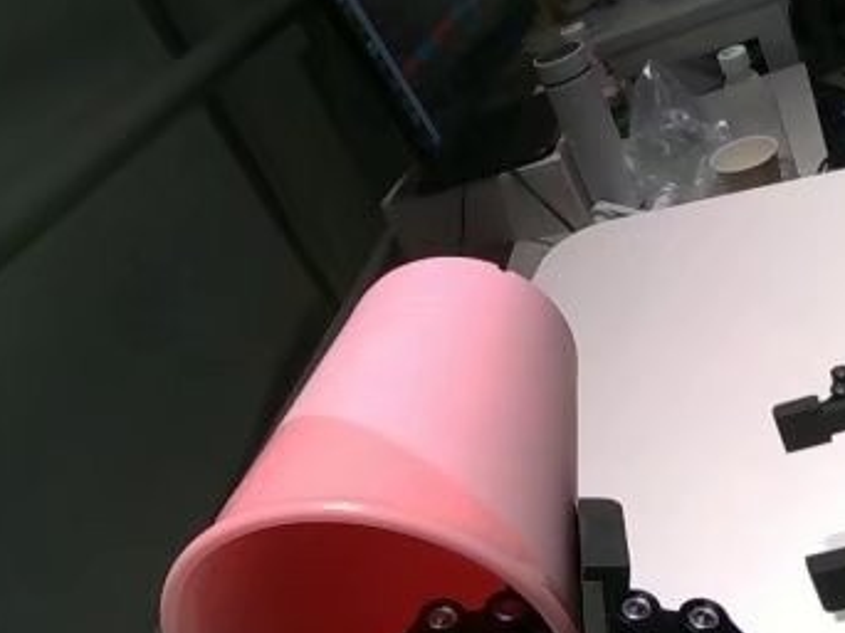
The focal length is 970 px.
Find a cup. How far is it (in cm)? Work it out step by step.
Position in the image: (744, 164)
Endpoints: (713, 170), (778, 156)
Span in pixels = √((778 - 713)² + (170 - 156)²) = 66 px
True span ≈ 7.1 cm
Depth = focal length · true span / span in pixels = 970 · 7.1 / 66 = 104.3 cm
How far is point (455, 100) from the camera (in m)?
1.151
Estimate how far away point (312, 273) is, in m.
1.522
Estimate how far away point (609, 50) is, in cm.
155.7
